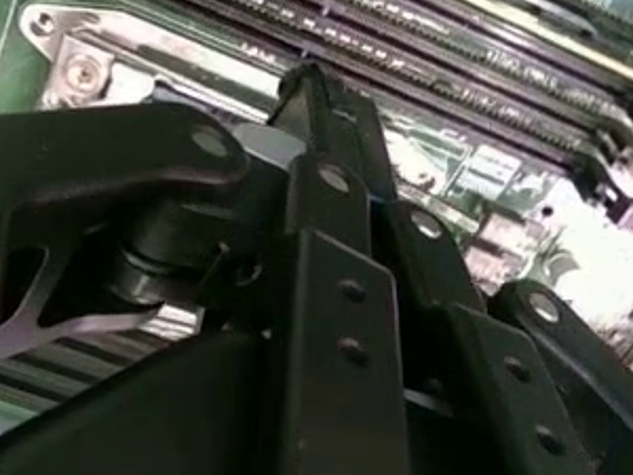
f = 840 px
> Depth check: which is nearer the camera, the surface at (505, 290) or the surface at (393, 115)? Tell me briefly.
The surface at (505, 290) is closer.
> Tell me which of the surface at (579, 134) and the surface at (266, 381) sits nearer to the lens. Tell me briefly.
Pretty sure it's the surface at (266, 381).
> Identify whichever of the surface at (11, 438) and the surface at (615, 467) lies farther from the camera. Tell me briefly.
The more distant is the surface at (615, 467).
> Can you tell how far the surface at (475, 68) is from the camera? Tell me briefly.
It's 184 millimeters away.
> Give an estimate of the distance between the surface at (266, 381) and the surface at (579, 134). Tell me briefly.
Best guess: 133 millimeters.
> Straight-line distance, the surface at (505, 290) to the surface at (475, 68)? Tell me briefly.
73 millimeters
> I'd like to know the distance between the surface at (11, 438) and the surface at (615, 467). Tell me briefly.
approx 76 millimeters
